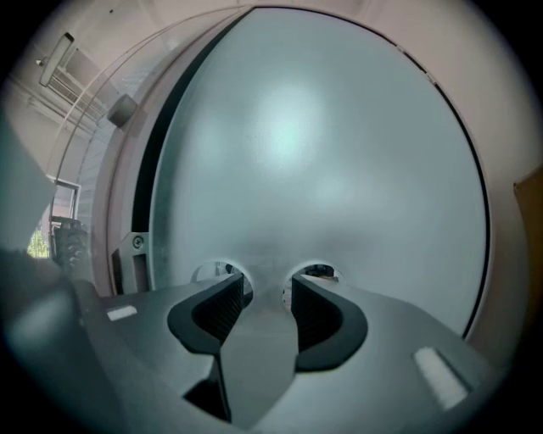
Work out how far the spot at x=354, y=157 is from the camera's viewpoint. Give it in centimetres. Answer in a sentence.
The spot at x=354, y=157 is at a depth of 10.8 centimetres.
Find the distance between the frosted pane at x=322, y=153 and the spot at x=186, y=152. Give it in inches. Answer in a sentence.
The distance of the frosted pane at x=322, y=153 from the spot at x=186, y=152 is about 5.3 inches.
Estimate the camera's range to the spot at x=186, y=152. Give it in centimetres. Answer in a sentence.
From the lens, the spot at x=186, y=152 is about 11.1 centimetres away.
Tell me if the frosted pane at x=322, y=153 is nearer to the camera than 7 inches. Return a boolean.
True
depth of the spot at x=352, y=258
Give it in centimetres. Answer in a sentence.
Relative to the camera, the spot at x=352, y=258 sits at a depth of 10.5 centimetres.
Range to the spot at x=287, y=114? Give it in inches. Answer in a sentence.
Relative to the camera, the spot at x=287, y=114 sits at a depth of 4.3 inches.
